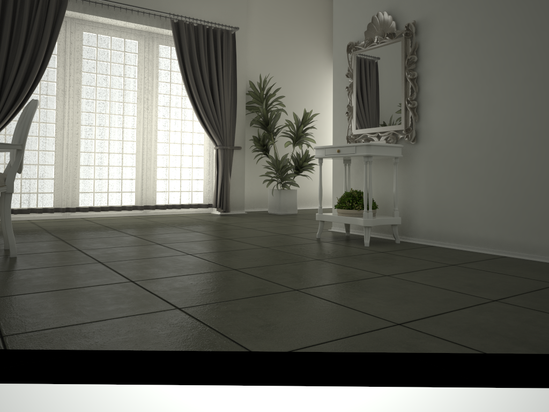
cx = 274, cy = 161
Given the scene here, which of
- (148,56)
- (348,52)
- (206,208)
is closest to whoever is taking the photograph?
(348,52)

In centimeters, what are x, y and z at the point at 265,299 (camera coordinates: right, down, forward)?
(-4, 60, 204)

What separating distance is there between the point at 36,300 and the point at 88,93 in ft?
13.6

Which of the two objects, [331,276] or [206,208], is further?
[206,208]

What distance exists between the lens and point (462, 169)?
3567 mm

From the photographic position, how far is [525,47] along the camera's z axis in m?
3.19

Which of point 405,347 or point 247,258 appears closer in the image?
point 405,347

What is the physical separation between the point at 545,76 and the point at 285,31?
5263 millimetres

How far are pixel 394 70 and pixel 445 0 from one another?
67 centimetres

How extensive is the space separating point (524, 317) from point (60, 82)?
5.34 m

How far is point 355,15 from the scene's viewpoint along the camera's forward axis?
15.0ft

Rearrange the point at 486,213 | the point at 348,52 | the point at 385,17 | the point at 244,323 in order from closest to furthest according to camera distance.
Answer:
the point at 244,323, the point at 486,213, the point at 385,17, the point at 348,52

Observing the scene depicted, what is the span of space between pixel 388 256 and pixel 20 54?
173 inches

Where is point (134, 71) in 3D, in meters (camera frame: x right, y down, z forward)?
(-1.78, -1.14, 6.00)

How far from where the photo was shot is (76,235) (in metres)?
4.17

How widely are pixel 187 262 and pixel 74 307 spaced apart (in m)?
1.05

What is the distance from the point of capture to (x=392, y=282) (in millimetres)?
2399

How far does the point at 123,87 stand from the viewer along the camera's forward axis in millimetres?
5917

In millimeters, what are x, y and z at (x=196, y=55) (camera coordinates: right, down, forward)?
(-1041, -1410, 6316)

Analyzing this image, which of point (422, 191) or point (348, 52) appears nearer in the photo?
point (422, 191)

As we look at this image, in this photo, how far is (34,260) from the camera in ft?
9.64

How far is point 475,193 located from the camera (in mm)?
3471

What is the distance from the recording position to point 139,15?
615 cm
